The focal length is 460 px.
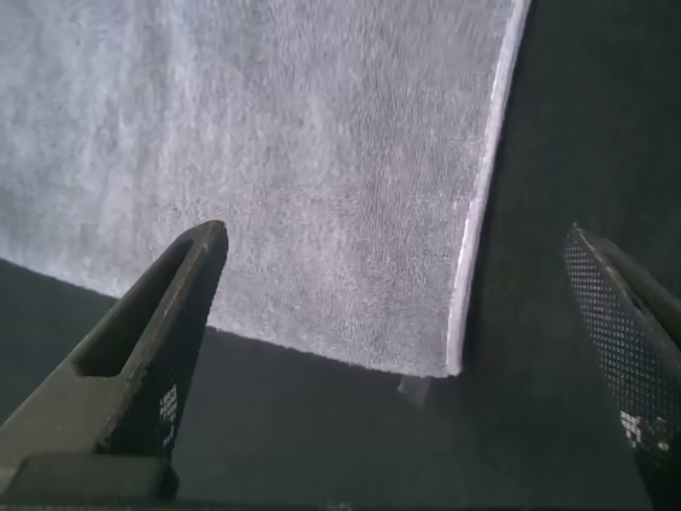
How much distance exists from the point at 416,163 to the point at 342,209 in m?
0.039

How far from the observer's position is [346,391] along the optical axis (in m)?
0.231

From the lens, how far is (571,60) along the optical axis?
7.24 inches

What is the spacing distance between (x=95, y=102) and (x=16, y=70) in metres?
0.057

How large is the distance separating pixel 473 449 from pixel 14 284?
0.281 metres

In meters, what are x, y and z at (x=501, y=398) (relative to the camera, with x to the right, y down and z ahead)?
(0.075, 0.066, 0.210)

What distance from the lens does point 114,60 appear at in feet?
0.779

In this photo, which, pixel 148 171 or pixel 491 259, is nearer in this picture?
pixel 491 259

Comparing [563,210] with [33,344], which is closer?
[563,210]

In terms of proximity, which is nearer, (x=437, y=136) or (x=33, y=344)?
(x=437, y=136)

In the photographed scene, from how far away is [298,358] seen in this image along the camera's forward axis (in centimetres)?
23.7

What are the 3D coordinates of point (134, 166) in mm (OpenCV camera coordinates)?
(-107, -46, 243)

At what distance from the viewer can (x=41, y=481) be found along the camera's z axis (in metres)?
0.061

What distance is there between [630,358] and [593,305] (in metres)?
0.019

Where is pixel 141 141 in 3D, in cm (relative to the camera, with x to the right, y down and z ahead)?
(-10.2, -5.9, 24.0)

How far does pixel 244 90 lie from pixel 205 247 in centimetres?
13.6

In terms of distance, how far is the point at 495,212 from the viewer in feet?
0.657

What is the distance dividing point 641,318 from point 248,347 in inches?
7.54

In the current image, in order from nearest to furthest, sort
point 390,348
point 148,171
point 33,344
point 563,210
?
point 563,210 < point 390,348 < point 148,171 < point 33,344

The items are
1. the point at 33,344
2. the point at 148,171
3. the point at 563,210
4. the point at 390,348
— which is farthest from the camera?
the point at 33,344

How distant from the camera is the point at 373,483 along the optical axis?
23.4 cm

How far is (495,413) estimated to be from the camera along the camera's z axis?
212mm

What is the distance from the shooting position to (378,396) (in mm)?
227
